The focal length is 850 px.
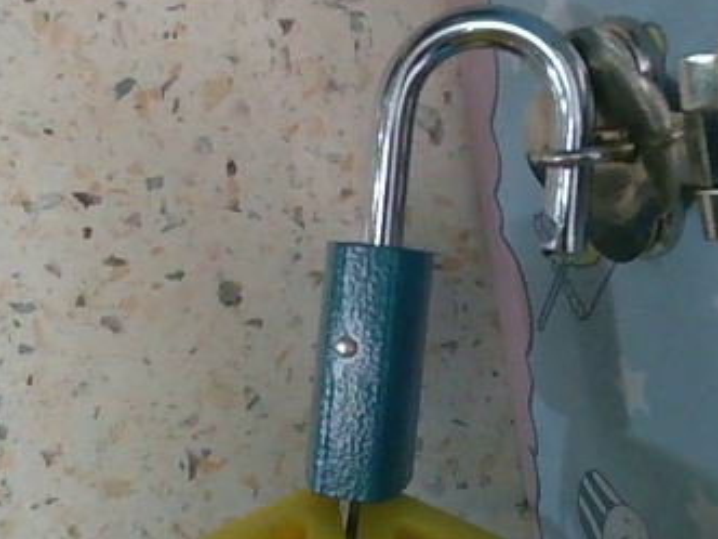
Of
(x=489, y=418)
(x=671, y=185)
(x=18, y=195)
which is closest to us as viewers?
(x=671, y=185)

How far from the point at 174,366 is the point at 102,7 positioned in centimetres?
4.9

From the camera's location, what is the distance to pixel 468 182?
0.122 metres

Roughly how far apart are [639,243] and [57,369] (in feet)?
0.252

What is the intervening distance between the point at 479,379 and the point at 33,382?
63mm

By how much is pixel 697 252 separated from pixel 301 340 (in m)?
0.064

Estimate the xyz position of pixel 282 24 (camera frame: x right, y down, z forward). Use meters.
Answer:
(-0.010, -0.033, 0.112)

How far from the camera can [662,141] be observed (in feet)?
0.222

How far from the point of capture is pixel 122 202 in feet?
0.365

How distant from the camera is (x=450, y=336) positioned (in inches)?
4.93

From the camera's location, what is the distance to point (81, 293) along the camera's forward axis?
0.112 meters

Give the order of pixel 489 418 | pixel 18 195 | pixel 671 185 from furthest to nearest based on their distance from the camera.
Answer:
pixel 489 418, pixel 18 195, pixel 671 185

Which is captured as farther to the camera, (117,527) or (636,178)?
(117,527)

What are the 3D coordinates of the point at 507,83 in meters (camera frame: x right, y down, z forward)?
(0.018, -0.023, 0.104)

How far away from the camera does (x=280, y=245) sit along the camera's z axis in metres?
0.117

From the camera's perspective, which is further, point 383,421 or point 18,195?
point 18,195

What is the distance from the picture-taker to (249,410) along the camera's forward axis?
120 mm

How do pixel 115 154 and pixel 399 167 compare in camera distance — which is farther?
pixel 115 154

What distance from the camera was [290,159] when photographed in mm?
116

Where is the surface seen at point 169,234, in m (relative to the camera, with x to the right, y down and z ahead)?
(-0.025, -0.005, 0.113)

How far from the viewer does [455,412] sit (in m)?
0.127
